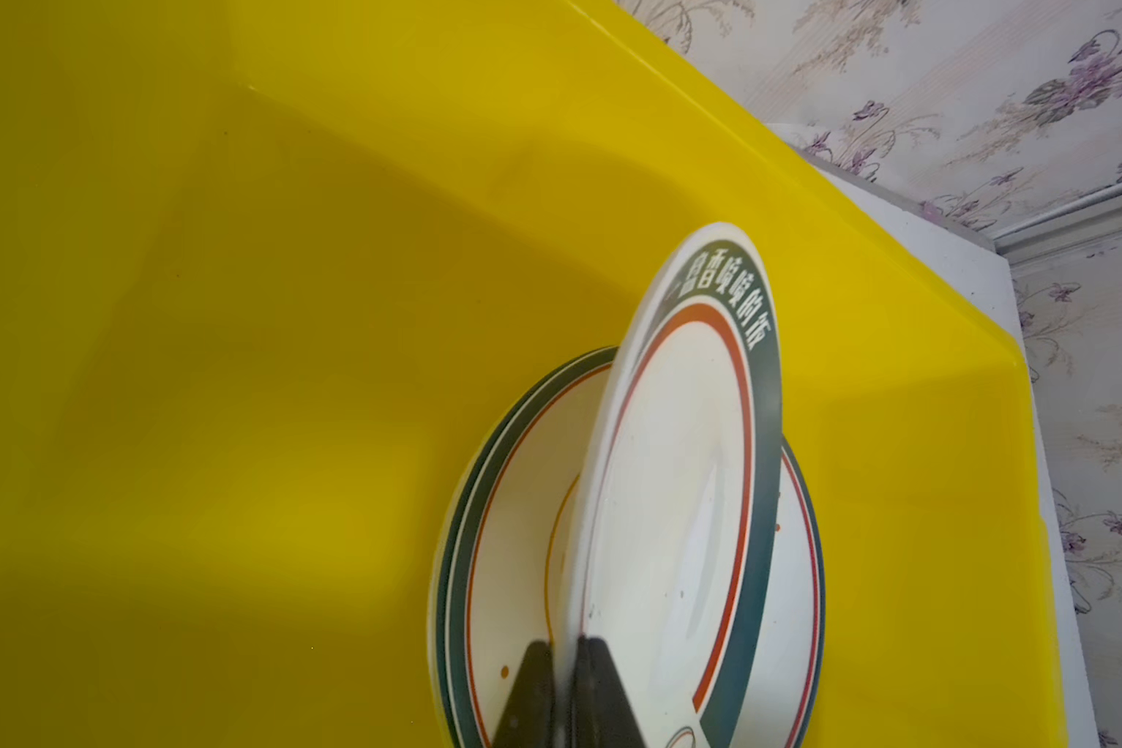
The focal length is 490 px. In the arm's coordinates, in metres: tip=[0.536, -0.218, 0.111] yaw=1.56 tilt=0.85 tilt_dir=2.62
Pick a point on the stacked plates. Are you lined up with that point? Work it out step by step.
Stacked plates: pixel (485, 532)
Spot straight below the gripper: (462, 616)
Offset right in the picture ≈ 0.006 m
Offset up in the picture ≈ 0.023 m
Picture right, in the arm's axes = (cos(yaw), sin(yaw)) = (cos(1.56), sin(1.56)) = (0.011, 1.000)
Picture up, in the arm's axes = (-sin(yaw), cos(yaw)) = (-1.000, 0.011)
Move = offset right × picture right + offset up × picture up = 0.006 × (0.011, 1.000) + 0.023 × (-1.000, 0.011) = (-0.023, 0.006) m
Goal = tip + move = (0.536, -0.218) + (-0.023, 0.006) = (0.513, -0.212) m
Distance to move = √((-0.023)² + 0.006²) = 0.024 m
Lined up (within 0.02 m)? 0.024 ≥ 0.02, so no
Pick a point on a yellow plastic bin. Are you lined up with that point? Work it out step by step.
Yellow plastic bin: pixel (258, 296)
Spot straight below the gripper: (462, 616)
Offset right in the picture ≈ -0.065 m
Offset up in the picture ≈ 0.093 m
Picture right, in the arm's axes = (cos(yaw), sin(yaw)) = (cos(1.56), sin(1.56)) = (0.011, 1.000)
Picture up, in the arm's axes = (-sin(yaw), cos(yaw)) = (-1.000, 0.011)
Move = offset right × picture right + offset up × picture up = -0.065 × (0.011, 1.000) + 0.093 × (-1.000, 0.011) = (-0.094, -0.064) m
Goal = tip + move = (0.536, -0.218) + (-0.094, -0.064) = (0.442, -0.282) m
Distance to move = √((-0.094)² + (-0.064)²) = 0.114 m
Lined up (within 0.02 m)? 0.114 ≥ 0.02, so no
